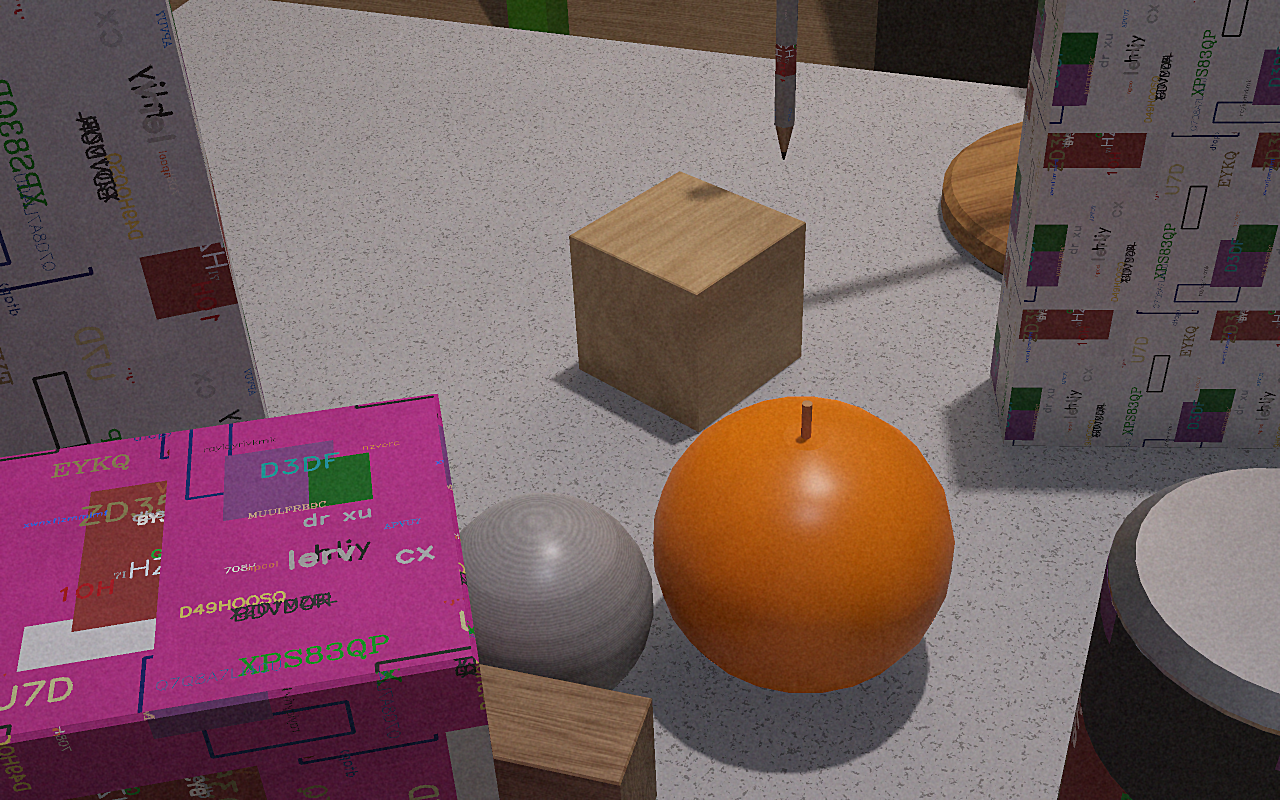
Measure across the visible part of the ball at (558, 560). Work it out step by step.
True span ≈ 4.6 cm
Endpoints: (536, 674), (571, 496)
Apparent span = √((571 - 536)² + (674 - 496)²) = 181 px
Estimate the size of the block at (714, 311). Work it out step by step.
True span ≈ 8.7 cm
Endpoints: (570, 253), (801, 347)
Apparent span = √((801 - 570)² + (347 - 253)²) = 249 px
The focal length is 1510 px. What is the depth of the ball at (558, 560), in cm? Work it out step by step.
Distance from the camera = focal length · true span / apparent span = 1510 · 4.6 / 181 = 38.4 cm
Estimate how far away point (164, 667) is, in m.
0.212
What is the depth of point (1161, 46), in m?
0.393
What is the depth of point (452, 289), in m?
0.561
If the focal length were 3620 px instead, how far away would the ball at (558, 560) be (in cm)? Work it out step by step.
Distance from the camera = focal length · true span / apparent span = 3620 · 4.6 / 181 = 92.0 cm
